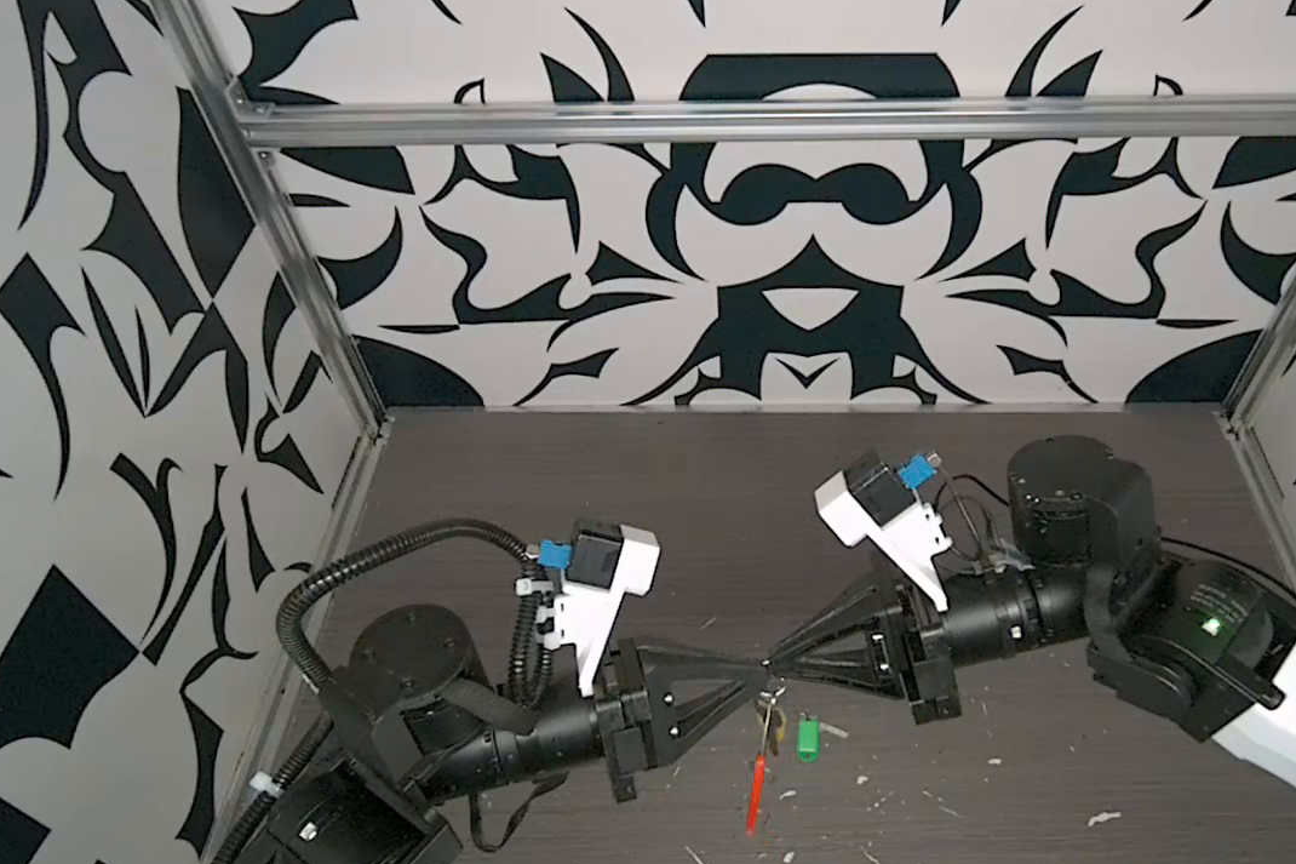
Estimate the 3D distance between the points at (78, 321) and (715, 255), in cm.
63.0
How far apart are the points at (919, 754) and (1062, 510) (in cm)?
52.5
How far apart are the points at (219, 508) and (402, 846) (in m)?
0.65
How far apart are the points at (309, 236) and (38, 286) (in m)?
0.38
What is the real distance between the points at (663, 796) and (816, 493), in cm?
50.5
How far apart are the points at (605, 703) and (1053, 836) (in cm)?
56.6
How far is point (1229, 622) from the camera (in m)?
0.47
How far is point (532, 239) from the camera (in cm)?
108.6
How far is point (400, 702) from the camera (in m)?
0.43
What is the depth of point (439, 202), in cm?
103.6
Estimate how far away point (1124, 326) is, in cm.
118.6
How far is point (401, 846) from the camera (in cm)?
45.3
